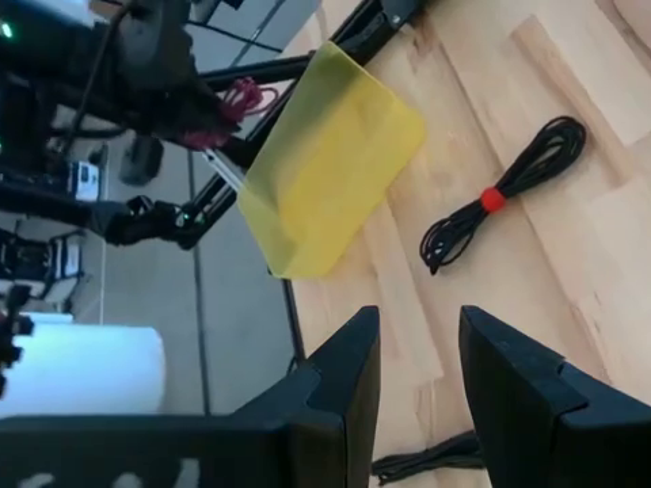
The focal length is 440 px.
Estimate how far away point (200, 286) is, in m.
2.619
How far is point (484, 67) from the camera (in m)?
0.458
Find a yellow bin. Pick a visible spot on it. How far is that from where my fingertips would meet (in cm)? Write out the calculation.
Where the fingertips would meet: at (424, 322), depth ≈ 10.9 cm
Yellow bin: at (349, 133), depth ≈ 59.1 cm
Ahead = object depth - fingertip depth = 59.1 - 10.9 = 48.2 cm
Right of the fingertips ≈ -5.5 cm
Down from the fingertips ≈ -17.2 cm
Total distance = √(ahead² + right² + down²) = √(48.2² + (-5.5)² + (-17.2)²) = 51.5 cm
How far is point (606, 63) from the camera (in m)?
0.372
